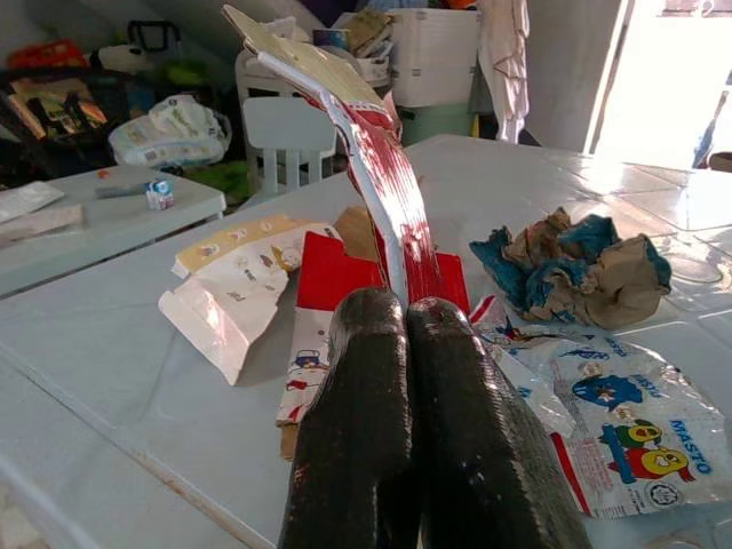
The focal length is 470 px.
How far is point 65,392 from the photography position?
24.5 centimetres

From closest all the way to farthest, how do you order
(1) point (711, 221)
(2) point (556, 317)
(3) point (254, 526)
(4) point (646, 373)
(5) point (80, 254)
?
(3) point (254, 526), (4) point (646, 373), (2) point (556, 317), (1) point (711, 221), (5) point (80, 254)

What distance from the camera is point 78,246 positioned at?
3.281ft

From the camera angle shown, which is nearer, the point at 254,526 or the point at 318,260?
the point at 254,526

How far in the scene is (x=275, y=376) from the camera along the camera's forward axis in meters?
0.251

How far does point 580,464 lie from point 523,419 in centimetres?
15.7

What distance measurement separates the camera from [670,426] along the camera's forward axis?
0.645 ft

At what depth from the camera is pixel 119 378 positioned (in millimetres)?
255

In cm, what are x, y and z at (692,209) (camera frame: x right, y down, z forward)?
(37.4, -6.9, 52.9)

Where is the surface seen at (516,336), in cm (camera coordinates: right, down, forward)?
(8.6, 3.9, 26.7)

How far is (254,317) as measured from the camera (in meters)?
0.256

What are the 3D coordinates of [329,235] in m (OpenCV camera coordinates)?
(-0.027, -0.025, 0.336)

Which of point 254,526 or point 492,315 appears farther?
point 492,315

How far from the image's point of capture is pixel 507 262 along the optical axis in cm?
30.8

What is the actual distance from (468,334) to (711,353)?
292 millimetres

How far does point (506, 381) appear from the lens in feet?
0.227

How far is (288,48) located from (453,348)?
104 millimetres

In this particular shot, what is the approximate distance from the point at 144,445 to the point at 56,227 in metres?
1.067

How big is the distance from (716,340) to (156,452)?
0.340 m

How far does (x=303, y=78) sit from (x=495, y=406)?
10.0 cm

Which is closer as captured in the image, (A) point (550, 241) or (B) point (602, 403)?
(B) point (602, 403)

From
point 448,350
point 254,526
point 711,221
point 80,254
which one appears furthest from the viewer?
point 80,254

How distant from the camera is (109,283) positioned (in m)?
0.344
